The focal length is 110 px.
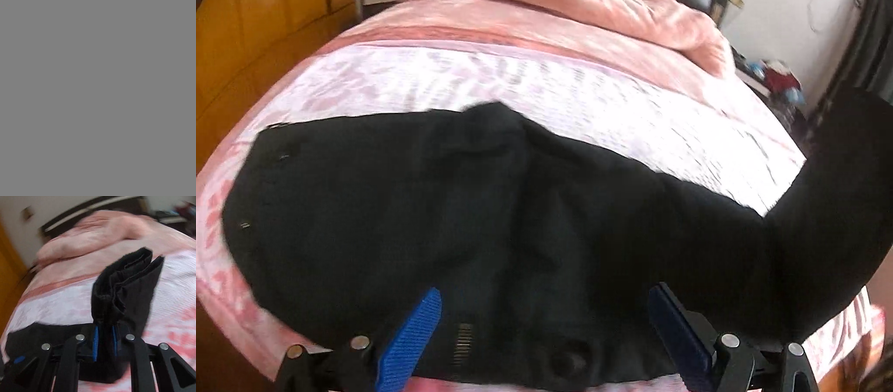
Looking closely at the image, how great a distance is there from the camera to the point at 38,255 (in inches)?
46.53

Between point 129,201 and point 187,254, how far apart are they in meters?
1.50

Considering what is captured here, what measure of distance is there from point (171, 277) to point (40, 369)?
1.604 feet

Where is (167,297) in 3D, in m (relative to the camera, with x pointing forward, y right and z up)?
(0.336, 0.242, -0.014)

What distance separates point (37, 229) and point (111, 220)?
1571 mm

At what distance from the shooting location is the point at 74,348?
0.215 ft

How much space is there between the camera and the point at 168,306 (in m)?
0.31

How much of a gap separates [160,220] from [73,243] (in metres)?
1.31

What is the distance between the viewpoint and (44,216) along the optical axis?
146.9cm

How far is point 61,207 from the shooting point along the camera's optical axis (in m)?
1.39

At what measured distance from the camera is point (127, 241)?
0.84 m

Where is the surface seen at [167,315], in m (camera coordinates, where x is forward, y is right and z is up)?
(0.296, 0.215, -0.068)

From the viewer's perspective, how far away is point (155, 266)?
12.3 centimetres

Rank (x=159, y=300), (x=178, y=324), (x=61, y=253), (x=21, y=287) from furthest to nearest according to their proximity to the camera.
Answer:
(x=21, y=287) > (x=61, y=253) > (x=159, y=300) > (x=178, y=324)

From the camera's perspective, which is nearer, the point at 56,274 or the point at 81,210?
the point at 56,274

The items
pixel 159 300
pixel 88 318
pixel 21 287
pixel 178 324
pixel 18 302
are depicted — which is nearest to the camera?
pixel 178 324

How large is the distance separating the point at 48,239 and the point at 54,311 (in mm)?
1757

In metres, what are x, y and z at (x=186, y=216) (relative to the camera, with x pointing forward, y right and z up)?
(1.024, 1.430, 1.263)

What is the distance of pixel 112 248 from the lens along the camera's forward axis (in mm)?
838

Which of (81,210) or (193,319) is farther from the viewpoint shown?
(81,210)

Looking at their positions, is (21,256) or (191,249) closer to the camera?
(191,249)

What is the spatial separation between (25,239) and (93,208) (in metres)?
1.47

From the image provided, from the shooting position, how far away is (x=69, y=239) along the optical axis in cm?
98.5
